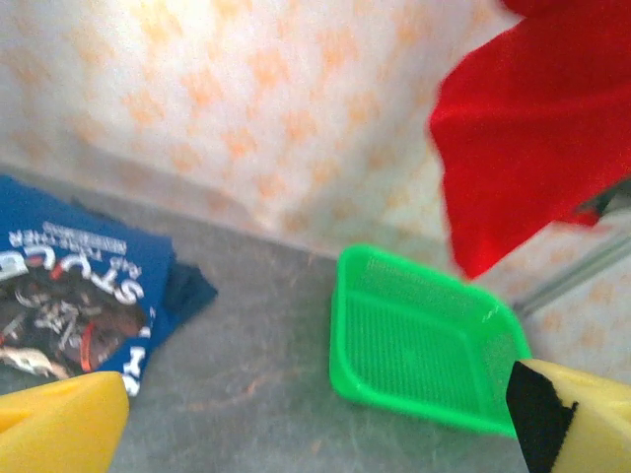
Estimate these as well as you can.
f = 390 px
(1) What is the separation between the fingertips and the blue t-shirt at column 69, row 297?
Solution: 43.6 cm.
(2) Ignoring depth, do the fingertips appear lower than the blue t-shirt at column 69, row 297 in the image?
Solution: Yes.
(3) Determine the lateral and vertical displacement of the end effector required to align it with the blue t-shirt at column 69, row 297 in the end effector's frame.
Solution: 27.7 cm left, 17.7 cm down.
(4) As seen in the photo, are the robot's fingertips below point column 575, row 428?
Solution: No.
